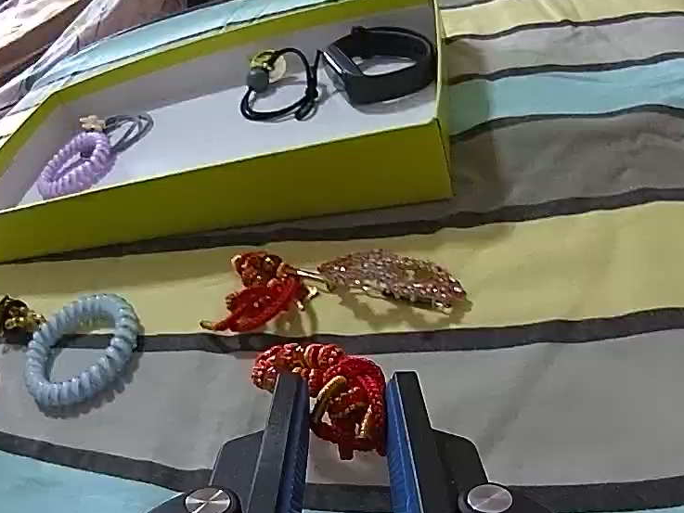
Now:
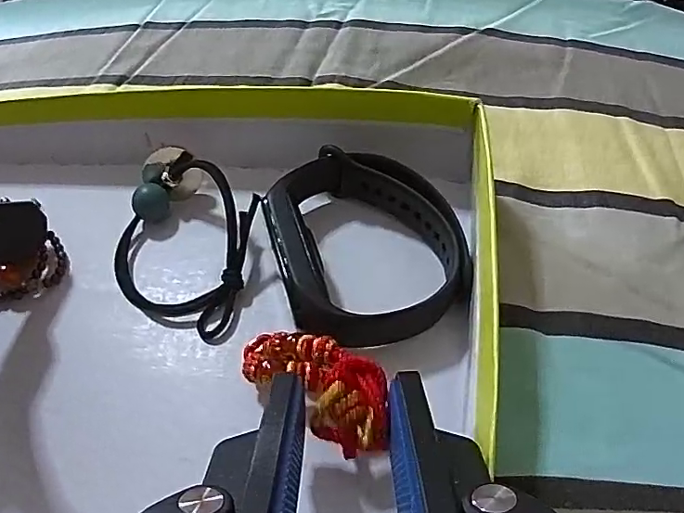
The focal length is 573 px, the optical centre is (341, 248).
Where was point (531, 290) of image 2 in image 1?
[481, 67]
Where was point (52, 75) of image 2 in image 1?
hidden
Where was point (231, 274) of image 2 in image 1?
[311, 90]
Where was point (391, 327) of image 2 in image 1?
[400, 82]
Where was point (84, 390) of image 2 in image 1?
[231, 158]
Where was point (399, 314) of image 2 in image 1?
[402, 73]
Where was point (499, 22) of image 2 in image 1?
out of view
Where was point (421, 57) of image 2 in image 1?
out of view
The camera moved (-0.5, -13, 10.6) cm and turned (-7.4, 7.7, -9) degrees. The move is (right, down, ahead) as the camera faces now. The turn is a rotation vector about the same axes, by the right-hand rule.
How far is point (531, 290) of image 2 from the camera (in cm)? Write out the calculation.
In image 1: (481, 67)
Lens distortion: too large to triangulate
Depth ≈ 16.3 cm
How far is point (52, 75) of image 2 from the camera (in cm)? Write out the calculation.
In image 1: hidden, so can't triangulate
Depth ≈ 27.3 cm
